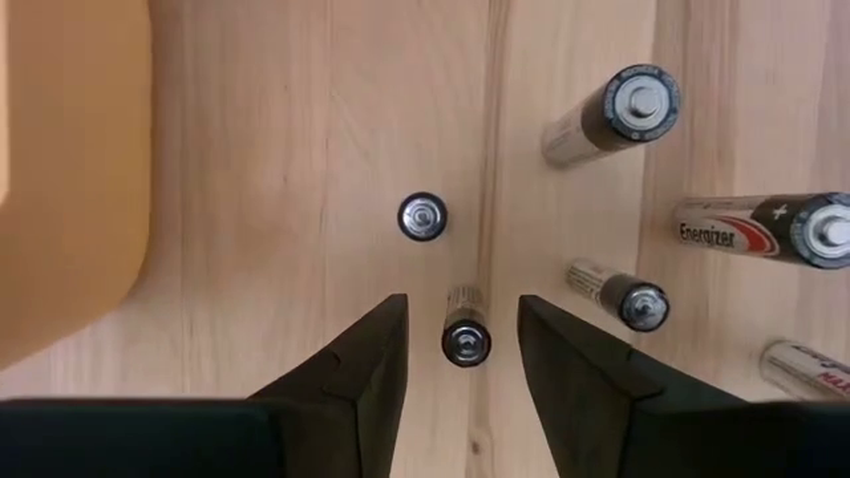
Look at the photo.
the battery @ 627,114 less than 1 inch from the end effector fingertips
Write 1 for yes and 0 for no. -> 0
